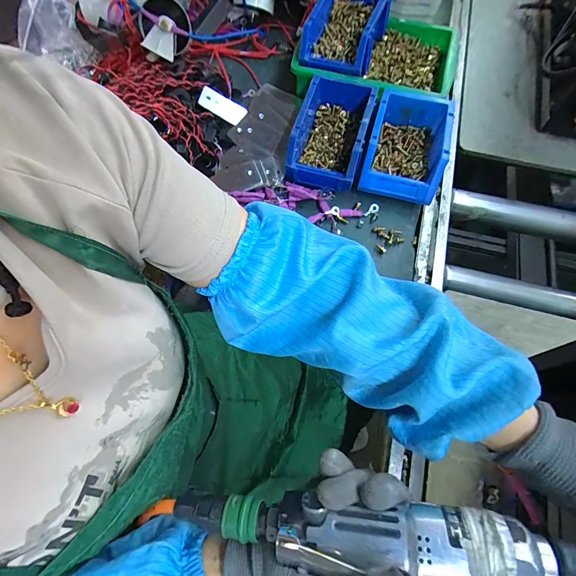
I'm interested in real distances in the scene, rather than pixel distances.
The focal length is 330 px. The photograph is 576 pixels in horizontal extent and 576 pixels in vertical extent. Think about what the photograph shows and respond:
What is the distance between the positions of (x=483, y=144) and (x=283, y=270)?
552 mm

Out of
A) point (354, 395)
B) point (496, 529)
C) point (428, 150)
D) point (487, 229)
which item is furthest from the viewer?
point (487, 229)

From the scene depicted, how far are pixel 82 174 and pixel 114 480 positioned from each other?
0.186 m

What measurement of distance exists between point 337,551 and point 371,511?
3.0cm

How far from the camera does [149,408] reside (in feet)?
0.754

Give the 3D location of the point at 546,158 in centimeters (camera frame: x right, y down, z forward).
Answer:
(47.0, -23.5, 60.3)

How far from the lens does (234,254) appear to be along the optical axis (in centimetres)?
23.1

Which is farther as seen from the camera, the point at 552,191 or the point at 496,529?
the point at 552,191

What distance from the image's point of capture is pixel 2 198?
156mm

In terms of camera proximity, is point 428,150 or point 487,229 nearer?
point 428,150

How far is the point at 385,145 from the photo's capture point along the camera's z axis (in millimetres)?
531

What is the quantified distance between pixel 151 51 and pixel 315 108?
282mm

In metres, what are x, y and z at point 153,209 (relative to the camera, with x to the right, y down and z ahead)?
(-0.085, -0.050, 0.210)

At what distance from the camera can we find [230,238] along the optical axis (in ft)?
0.758

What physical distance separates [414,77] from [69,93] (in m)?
0.579

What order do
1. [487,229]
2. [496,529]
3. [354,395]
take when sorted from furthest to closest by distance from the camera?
[487,229] > [354,395] > [496,529]

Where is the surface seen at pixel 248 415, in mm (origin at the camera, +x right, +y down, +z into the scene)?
(-52, 166, 436)

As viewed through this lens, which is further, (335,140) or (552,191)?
(552,191)

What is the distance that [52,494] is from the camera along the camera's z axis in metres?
0.183

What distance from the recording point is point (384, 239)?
0.475 meters

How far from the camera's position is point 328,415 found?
1.724 feet

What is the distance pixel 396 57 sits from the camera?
1.930 ft

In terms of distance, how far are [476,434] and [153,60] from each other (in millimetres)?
689
